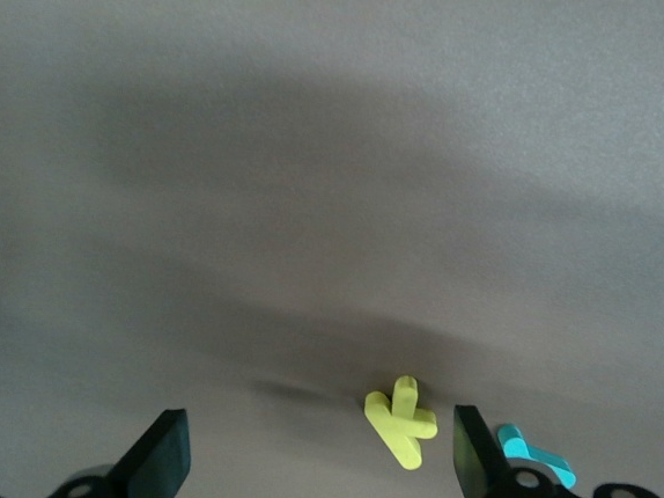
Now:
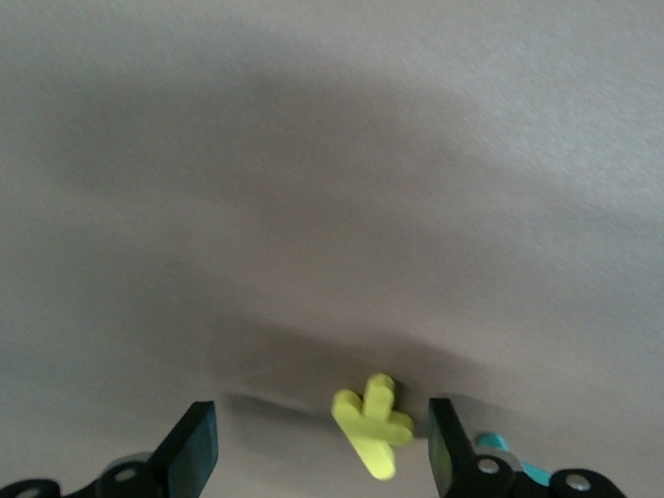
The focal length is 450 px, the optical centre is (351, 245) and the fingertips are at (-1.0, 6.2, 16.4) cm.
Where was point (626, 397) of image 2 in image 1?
[630, 387]
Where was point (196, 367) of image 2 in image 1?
[225, 356]
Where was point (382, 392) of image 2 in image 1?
[407, 392]
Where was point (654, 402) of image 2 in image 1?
[656, 390]
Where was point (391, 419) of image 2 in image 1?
[416, 415]
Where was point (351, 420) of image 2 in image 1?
[380, 418]
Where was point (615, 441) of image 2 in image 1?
[623, 427]
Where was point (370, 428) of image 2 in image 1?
[398, 424]
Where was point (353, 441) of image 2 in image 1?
[383, 436]
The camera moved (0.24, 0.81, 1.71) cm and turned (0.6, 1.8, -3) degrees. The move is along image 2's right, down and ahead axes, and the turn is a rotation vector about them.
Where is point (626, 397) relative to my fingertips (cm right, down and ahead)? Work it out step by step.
In image 1: (630, 387)
Lens distortion: small
Without the rotation = (630, 387) rotated by (-0.6, -1.8, 3) degrees = (604, 403)
Parallax in x = 604 - 626 = -22 px
Pixels from centre = 604 - 351 = 253 px
Depth = (focal length * move right - pixels from centre * move ahead) / parallax = (450 * 0.24 - 253 * 1.71) / (-22) = (108 - 432.63) / (-22) = -324.63 / (-22) = 14.8 cm
Right of the camera = (x - centre x) * depth / focal length = (626 - 351) * 14.8 / 450 = 9.0 cm
Down from the camera = (y - centre y) * depth / focal length = (397 - 245) * 14.8 / 450 = 5.0 cm
Offset = (right, down, depth) - fingertips = (9.0, 5.0, 14.8) - (-1.0, 6.2, 16.4) = (10.0, -1.2, -1.6) cm
Between the fingers? no
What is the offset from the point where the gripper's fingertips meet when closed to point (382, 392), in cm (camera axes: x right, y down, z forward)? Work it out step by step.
In image 1: (407, 392)
Lens distortion: small
Without the rotation = (407, 392) rotated by (-0.6, -1.8, 3) degrees = (385, 399)
Parallax in y = 399 - 392 = 7 px, too small to triangulate
Depth ≈ 14.5 cm
Right of the camera = (x - centre x) * depth / focal length = (382 - 351) * 14.5 / 450 = 1.0 cm
Down from the camera = (y - centre y) * depth / focal length = (392 - 245) * 14.5 / 450 = 4.7 cm
Offset = (right, down, depth) - fingertips = (1.0, 4.7, 14.5) - (-1.0, 6.2, 16.4) = (2.0, -1.5, -1.9) cm
Between the fingers? maybe
